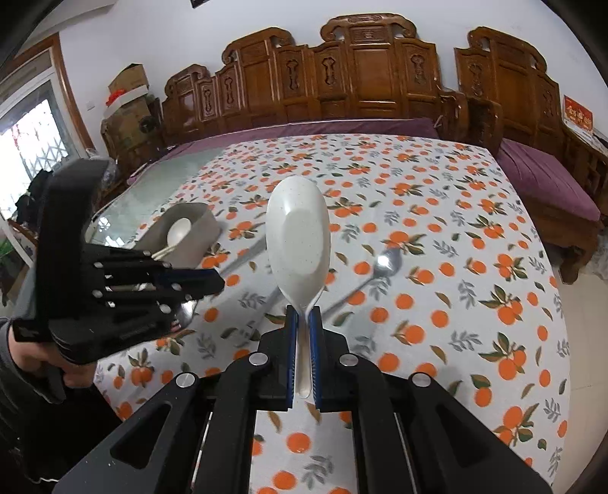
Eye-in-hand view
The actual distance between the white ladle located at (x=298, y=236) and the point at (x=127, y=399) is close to 12.4 inches.
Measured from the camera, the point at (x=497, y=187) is 13.3 inches away.
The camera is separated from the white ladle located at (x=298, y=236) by 4.2 inches.
